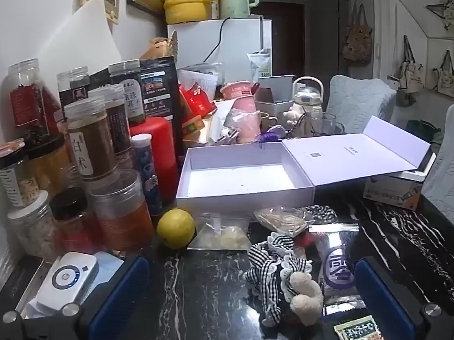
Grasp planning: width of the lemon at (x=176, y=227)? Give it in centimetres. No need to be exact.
5 centimetres
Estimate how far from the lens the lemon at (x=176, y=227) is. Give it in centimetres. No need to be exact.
33 centimetres
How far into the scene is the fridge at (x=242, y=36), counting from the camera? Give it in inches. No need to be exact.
42 inches
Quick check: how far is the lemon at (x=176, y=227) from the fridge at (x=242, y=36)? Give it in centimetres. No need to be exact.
106 centimetres
